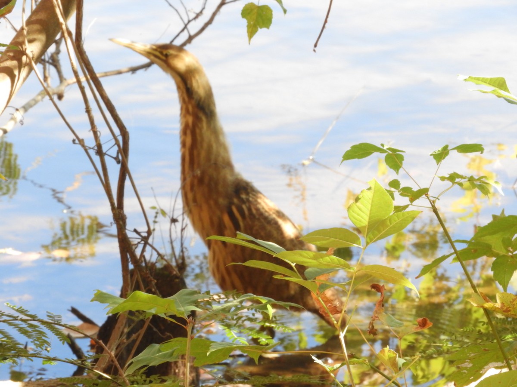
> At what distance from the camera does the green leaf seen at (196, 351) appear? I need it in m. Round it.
1.06 m.
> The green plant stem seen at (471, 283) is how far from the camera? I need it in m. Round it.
1.13 m.
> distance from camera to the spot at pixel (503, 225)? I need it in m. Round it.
1.13 m.
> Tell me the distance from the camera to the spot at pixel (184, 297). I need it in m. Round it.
1.06 m.
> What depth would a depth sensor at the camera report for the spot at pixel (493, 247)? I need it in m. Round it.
1.15 m.
